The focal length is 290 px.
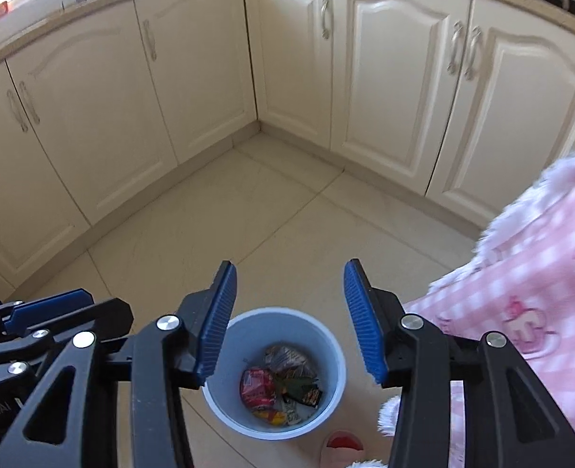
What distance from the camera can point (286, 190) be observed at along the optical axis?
1.110 meters

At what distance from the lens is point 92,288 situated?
853mm

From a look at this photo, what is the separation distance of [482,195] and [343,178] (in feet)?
1.793

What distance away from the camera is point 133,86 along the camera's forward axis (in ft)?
2.511

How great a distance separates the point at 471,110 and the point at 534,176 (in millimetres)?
262

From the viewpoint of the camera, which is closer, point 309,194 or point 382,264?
point 382,264

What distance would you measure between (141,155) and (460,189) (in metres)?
1.094

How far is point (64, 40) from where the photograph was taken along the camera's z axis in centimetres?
50.2

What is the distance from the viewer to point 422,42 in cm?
58.1

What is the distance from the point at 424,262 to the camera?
86.9 centimetres

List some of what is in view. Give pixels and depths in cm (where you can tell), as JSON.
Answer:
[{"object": "green leaf", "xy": [294, 382], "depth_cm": 63.2}, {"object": "blue bin", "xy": [333, 376]}]

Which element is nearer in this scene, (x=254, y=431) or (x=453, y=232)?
(x=254, y=431)

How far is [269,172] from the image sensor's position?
1179mm

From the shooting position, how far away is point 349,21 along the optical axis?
0.675 metres

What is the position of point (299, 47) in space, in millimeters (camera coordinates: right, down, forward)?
(40, -634, 863)

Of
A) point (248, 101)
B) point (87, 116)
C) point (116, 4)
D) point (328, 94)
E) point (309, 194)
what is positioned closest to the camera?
point (116, 4)

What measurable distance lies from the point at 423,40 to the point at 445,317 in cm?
69.6

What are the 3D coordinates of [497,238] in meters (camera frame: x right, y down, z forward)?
(0.208, 0.012, 0.240)
